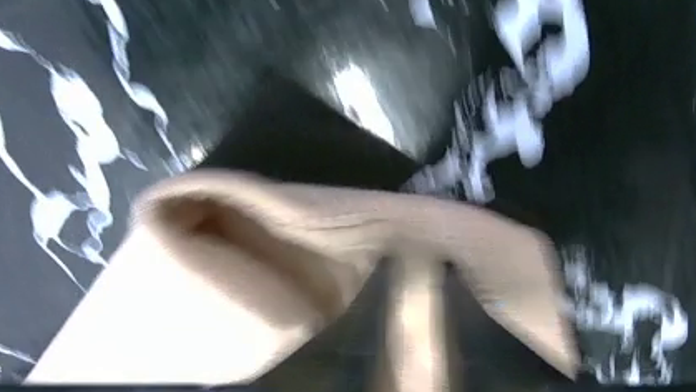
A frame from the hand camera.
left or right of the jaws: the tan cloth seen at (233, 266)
Left.

